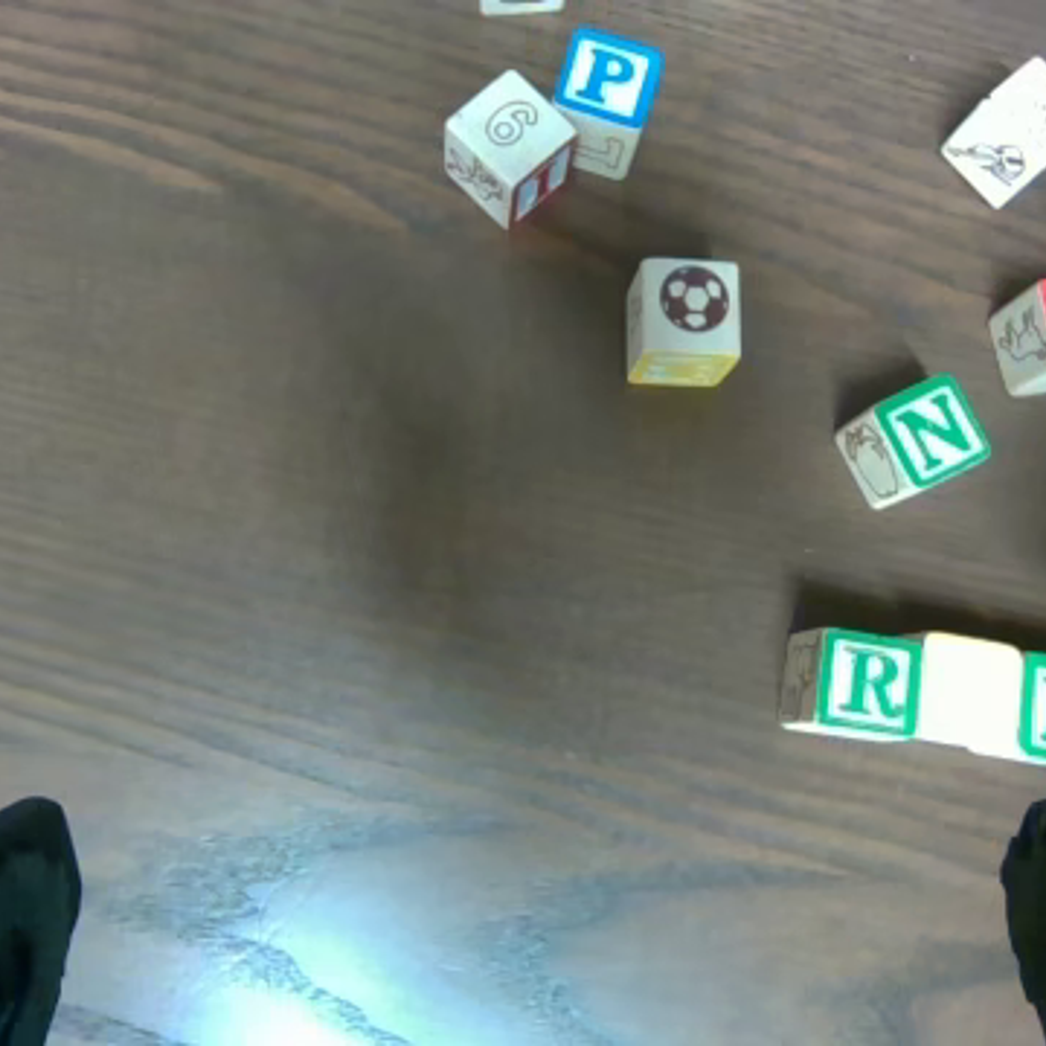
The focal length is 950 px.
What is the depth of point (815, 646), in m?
0.28
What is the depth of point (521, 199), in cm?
30.0
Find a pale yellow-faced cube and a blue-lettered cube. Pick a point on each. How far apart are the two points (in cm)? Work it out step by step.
Pale yellow-faced cube: at (684, 292), depth ~ 28.3 cm
Blue-lettered cube: at (614, 68), depth ~ 29.6 cm
Difference in the image plane ~ 7.6 cm
Depth difference = 29.6 - 28.3 = 1.3 cm
Distance = sqrt(difference in the image plane**2 + depth difference**2) = sqrt(7.6**2 + 1.3**2) = 7.7 cm
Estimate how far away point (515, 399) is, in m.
0.30
